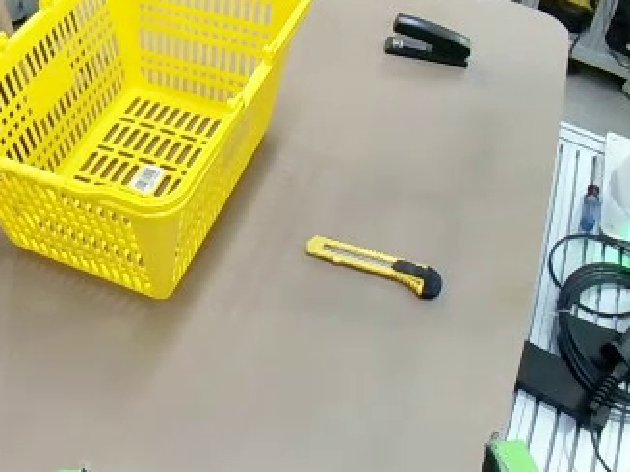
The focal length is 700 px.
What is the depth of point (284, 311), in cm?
67.9
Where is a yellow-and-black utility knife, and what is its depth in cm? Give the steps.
Position in the image: (417, 278)
Opposite edges: (313, 239), (440, 288)
Size in pixels = √((440 - 313)² + (288 - 239)²) = 136 px
Real size ≈ 14.1 cm
Depth = focal length × real size / size in pixels = 700 × 14.1 / 136 = 72.6 cm
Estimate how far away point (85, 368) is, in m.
0.636
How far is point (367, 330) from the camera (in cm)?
66.7
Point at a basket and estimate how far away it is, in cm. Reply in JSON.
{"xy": [105, 130], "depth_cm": 81.4}
